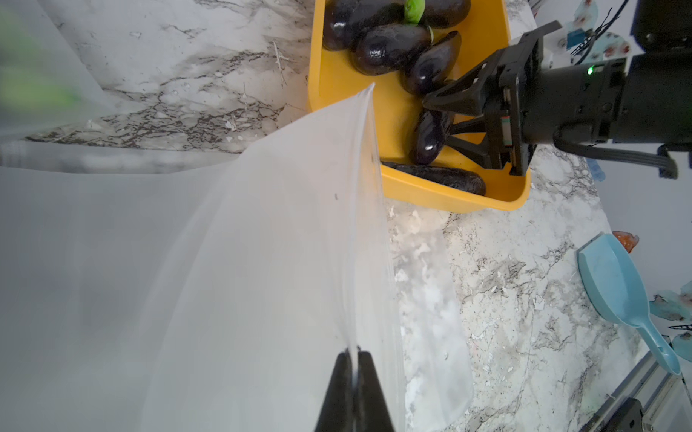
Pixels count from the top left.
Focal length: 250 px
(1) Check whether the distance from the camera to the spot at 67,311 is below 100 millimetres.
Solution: Nope
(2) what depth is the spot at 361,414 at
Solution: 69 millimetres
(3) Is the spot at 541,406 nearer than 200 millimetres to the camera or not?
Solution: Nope
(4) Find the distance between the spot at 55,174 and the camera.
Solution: 167 millimetres
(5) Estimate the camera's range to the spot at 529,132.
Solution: 195 millimetres
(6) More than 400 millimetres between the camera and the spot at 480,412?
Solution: Nope
